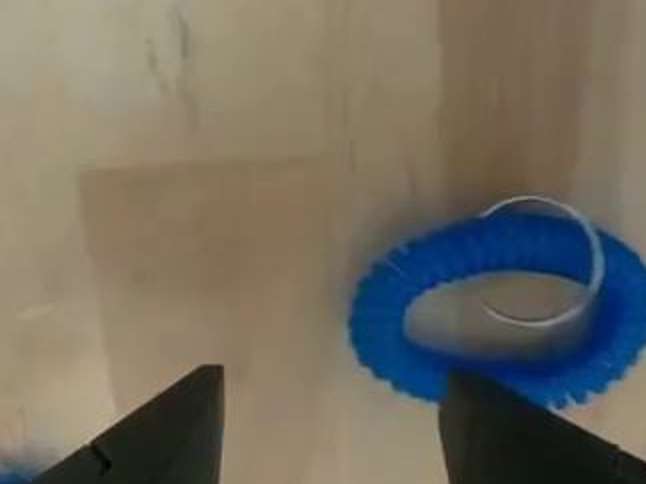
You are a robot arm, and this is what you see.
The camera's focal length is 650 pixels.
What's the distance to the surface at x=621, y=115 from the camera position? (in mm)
123

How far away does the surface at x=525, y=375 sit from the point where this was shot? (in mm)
131

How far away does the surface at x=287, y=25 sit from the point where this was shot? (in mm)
114

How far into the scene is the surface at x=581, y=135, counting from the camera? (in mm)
124

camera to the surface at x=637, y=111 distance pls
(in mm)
124

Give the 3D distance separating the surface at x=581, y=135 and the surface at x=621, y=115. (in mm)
8

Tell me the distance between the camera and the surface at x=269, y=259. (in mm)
126

